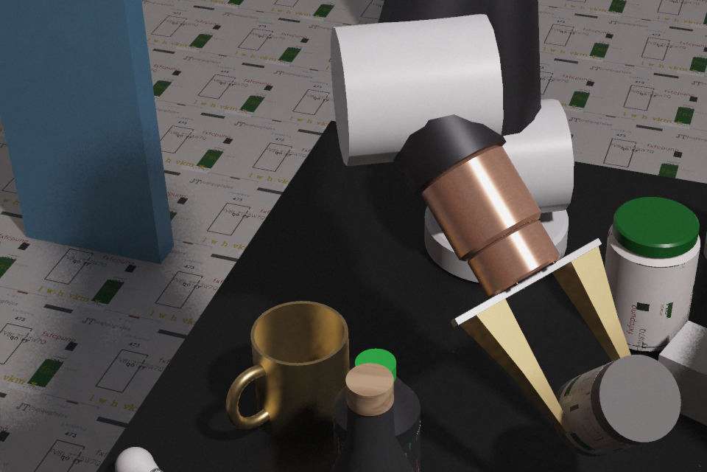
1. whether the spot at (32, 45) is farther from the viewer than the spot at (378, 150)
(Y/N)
Y
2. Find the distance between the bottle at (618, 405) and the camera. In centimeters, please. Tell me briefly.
Maybe 93 cm.
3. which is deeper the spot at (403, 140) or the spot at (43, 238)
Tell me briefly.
My answer is the spot at (43, 238).
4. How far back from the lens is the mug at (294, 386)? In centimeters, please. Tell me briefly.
Roughly 108 cm.
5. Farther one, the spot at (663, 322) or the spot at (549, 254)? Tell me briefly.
The spot at (663, 322) is further.
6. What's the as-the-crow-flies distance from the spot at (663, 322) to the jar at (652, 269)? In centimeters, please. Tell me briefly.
I get 6 cm.
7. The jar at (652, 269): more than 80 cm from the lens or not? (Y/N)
Y
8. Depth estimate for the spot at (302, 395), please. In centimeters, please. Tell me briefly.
108 cm.
